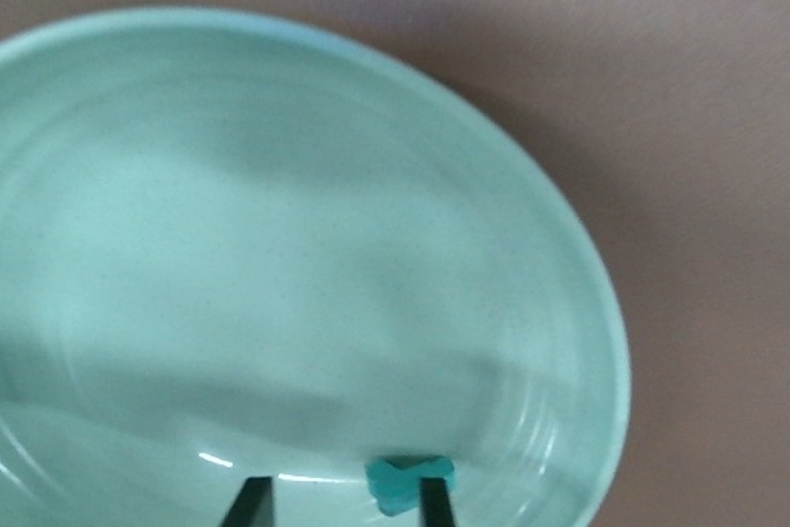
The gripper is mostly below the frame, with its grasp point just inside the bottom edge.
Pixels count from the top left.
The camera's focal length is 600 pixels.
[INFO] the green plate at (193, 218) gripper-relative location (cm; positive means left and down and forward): [+3.8, -8.0, -0.3]
